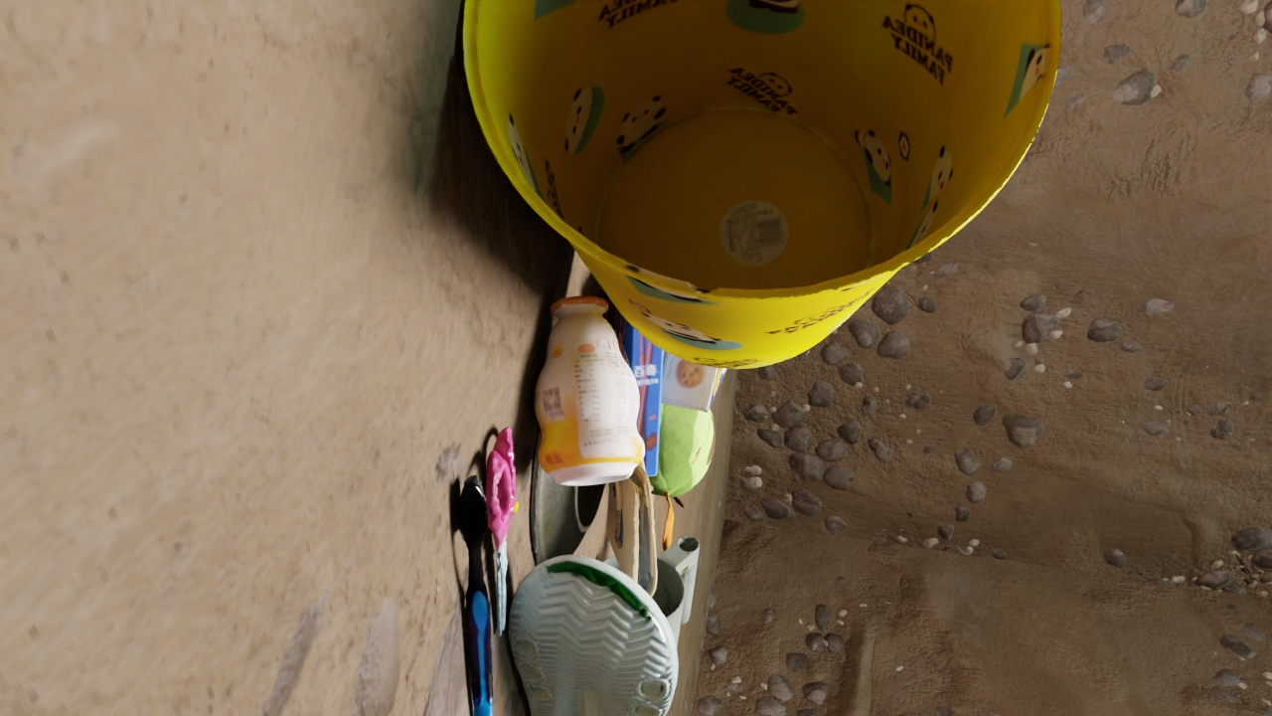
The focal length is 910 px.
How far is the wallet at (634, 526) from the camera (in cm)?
63.5
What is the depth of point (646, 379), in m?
0.681
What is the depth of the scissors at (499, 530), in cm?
48.5
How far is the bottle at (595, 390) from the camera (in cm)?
53.9
